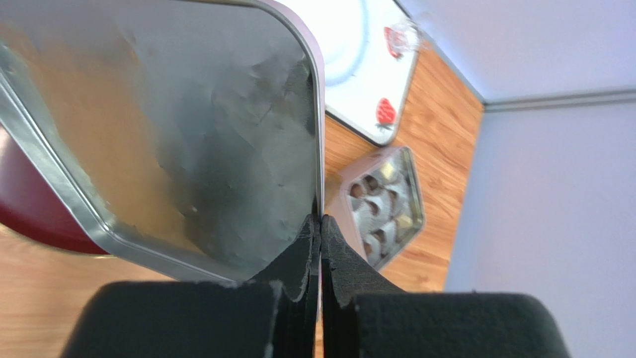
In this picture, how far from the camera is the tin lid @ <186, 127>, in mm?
About 166 mm from the camera.
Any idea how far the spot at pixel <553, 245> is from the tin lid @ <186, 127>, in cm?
Just about 87.3 cm.
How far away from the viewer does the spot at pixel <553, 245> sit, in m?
0.756 m or so.
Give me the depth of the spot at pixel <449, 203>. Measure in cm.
Somewhere near 82.9 cm.
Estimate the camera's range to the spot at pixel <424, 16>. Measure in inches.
Somewhere near 26.1 in.
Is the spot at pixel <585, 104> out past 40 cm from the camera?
Yes.
